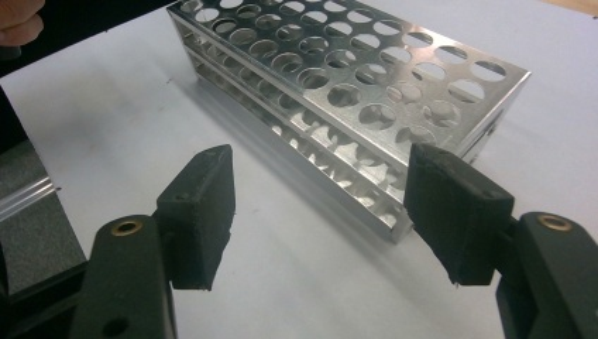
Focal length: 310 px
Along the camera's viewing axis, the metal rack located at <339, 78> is 6.9 inches out.
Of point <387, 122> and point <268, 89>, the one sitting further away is point <268, 89>.
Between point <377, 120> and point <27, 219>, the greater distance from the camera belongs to point <27, 219>.
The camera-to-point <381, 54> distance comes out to 7.3 inches.
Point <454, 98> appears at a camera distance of 6.2 inches.
